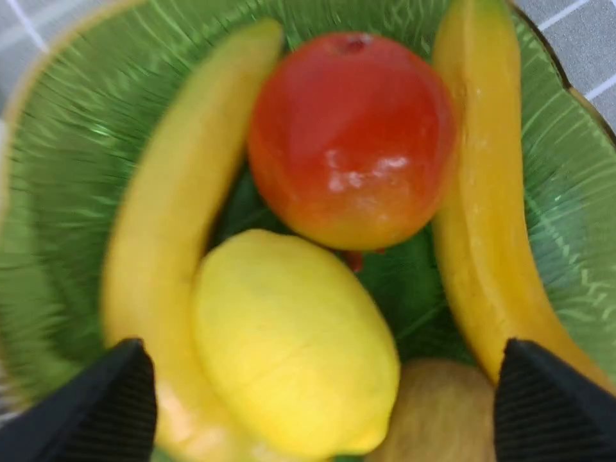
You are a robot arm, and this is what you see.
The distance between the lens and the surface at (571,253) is 0.236 meters.
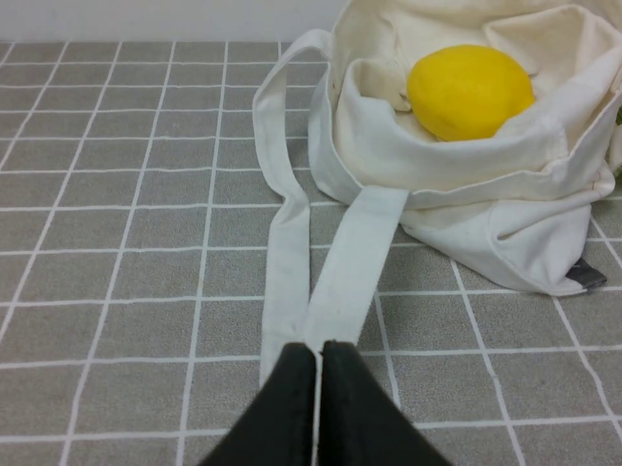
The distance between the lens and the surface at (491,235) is 0.305 meters.
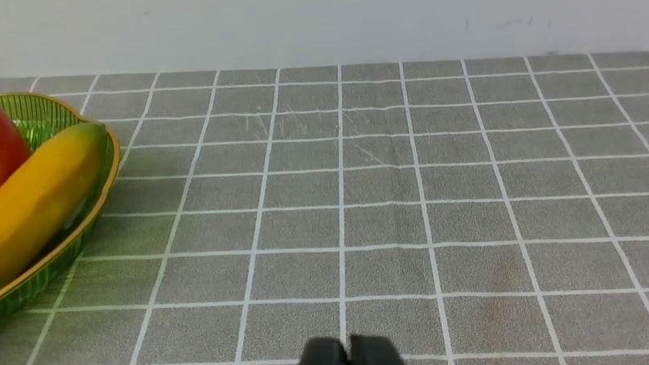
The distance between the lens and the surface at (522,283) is 0.358 meters.
